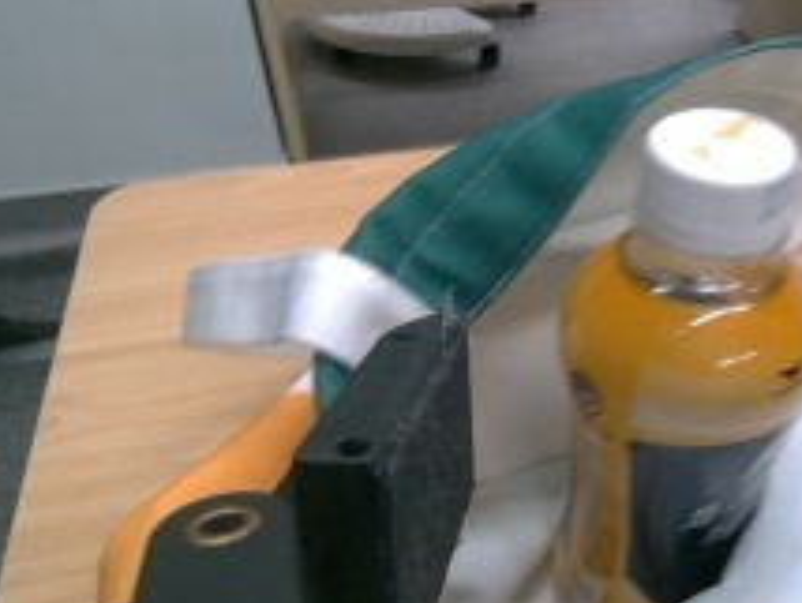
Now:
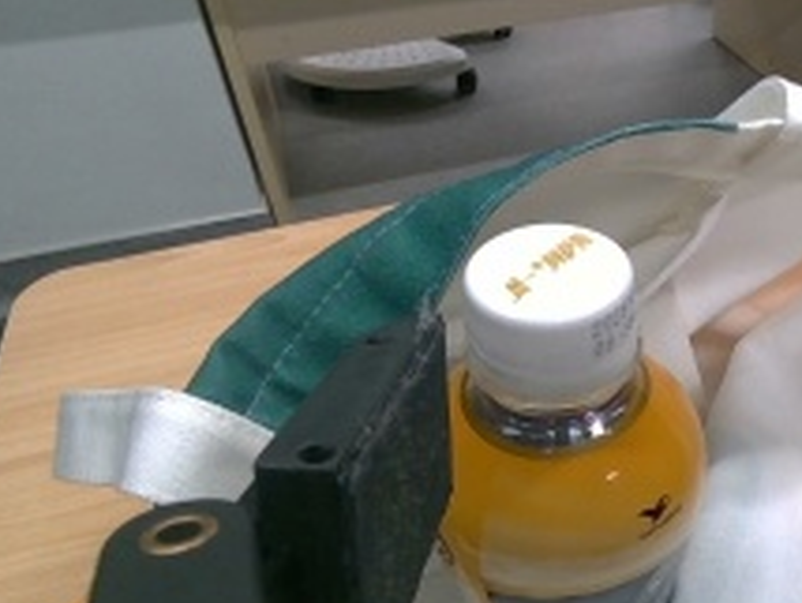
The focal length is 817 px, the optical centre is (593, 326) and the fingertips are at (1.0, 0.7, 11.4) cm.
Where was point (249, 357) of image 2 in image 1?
[395, 232]
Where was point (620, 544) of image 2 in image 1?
[756, 401]
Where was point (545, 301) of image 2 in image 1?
[723, 166]
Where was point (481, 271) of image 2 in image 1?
[667, 138]
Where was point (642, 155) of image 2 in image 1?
[772, 72]
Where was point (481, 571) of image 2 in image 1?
[628, 419]
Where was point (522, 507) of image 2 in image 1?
[676, 356]
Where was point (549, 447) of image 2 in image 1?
[703, 304]
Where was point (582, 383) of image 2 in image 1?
[744, 246]
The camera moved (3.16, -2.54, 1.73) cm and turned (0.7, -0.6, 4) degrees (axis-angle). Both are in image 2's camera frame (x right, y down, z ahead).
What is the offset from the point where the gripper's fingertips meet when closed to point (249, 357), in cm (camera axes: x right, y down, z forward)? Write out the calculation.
Same point in image 1: (395, 232)
Lens distortion: small
Corrected for the turn = (395, 232) rotated by (-0.7, 0.6, -4) degrees = (399, 256)
Shift in x = 399 − 249 = 150 px
Pixels from centre = 399 − 593 = -194 px
Depth = (focal length × move right − pixels from centre × move ahead) / shift = (817 × 3.16 − (-194) × 1.73) / 150 = (2581.72 − (-335.62)) / 150 = 2917.34 / 150 = 19.4 cm
Right of the camera = (x − centre x) × depth / focal length = (249 − 593) × 19.4 / 817 = -8.2 cm
Down from the camera = (y − centre y) × depth / focal length = (357 − 326) × 19.4 / 817 = 0.7 cm
From the fingertips = (right, down, depth) − fingertips = (-8.2, 0.7, 19.4) − (1.0, 0.7, 11.4) = (-9.2, 0.0, 8.0) cm
Would the fingertips close on that exact spot? no
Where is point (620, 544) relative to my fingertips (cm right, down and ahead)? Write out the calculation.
Same point in image 1: (756, 401)
Lens distortion: small
Corrected for the turn = (756, 401) rotated by (-0.7, 0.6, -4) degrees = (770, 399)
Shift in x = 770 − 620 = 150 px
Pixels from centre = 770 − 593 = 177 px
Depth = (focal length × move right − pixels from centre × move ahead) / shift = (817 × 3.16 − 177 × 1.73) / 150 = (2581.72 − 306.21) / 150 = 2275.51 / 150 = 15.2 cm
Right of the camera = (x − centre x) × depth / focal length = (620 − 593) × 15.2 / 817 = 0.5 cm
Down from the camera = (y − centre y) × depth / focal length = (544 − 326) × 15.2 / 817 = 4.1 cm
From the fingertips = (right, down, depth) − fingertips = (0.5, 4.1, 15.2) − (1.0, 0.7, 11.4) = (-0.5, 3.4, 3.8) cm
Would the fingertips close on that exact spot? no
